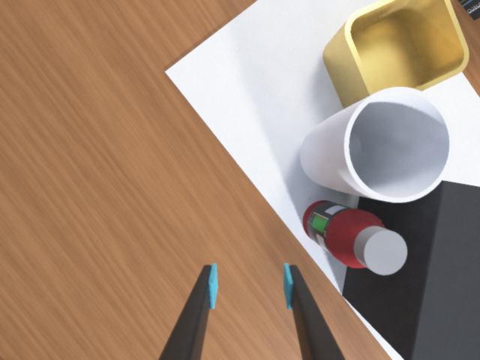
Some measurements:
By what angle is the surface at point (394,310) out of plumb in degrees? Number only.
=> 0
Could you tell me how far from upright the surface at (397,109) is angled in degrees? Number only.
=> 0
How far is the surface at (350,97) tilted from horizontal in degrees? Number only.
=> 90
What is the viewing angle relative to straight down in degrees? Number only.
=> 5
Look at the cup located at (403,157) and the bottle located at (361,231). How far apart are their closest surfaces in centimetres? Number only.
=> 1.1
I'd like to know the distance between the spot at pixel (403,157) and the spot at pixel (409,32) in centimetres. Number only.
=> 15.3
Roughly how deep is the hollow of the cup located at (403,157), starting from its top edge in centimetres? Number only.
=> 9.8
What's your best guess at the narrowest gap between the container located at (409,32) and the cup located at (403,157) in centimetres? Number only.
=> 1.0
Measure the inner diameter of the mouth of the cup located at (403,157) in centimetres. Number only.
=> 6.9
